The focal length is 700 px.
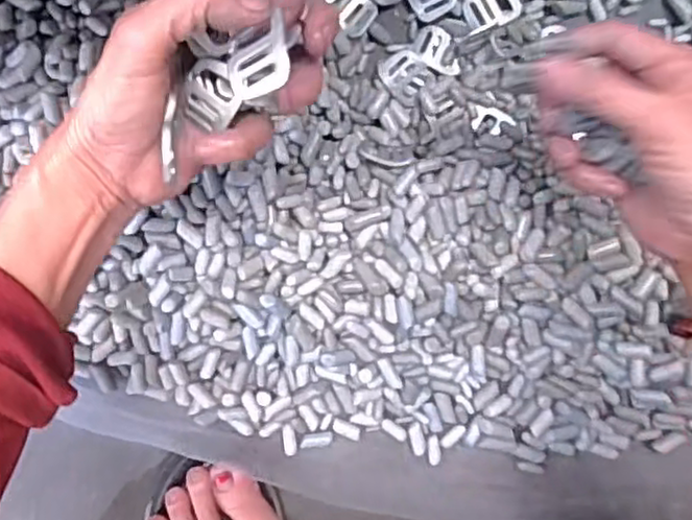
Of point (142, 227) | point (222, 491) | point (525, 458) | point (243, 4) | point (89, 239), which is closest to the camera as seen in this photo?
point (243, 4)

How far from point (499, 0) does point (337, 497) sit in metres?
0.334

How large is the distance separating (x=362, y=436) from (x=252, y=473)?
75 mm

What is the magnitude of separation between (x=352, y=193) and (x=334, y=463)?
0.574ft

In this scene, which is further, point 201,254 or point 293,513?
point 293,513

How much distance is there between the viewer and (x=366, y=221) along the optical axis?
1.448 ft

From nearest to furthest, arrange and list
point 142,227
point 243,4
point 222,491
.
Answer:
point 243,4 → point 142,227 → point 222,491

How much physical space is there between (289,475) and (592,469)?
0.194 m

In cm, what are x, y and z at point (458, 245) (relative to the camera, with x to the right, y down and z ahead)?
(6.5, -1.0, 44.5)

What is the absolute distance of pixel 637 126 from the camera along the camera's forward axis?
318 mm

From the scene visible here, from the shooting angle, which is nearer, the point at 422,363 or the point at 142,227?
the point at 142,227

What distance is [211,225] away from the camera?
41.0 cm

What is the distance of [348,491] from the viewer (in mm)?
476

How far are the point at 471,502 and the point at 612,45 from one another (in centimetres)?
30.0

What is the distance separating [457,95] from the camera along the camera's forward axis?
452mm

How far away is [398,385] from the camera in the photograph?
1.499 ft

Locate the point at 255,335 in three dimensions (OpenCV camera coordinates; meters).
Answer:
(-0.058, 0.046, 0.432)

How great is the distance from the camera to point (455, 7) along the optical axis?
1.473 feet

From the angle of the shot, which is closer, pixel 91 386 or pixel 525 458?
pixel 91 386

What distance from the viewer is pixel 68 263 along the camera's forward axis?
0.891ft

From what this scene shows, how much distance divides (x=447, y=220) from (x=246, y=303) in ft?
0.440

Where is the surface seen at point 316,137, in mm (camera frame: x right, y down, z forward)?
(-20, -76, 427)

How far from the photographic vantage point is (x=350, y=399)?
46.2 cm
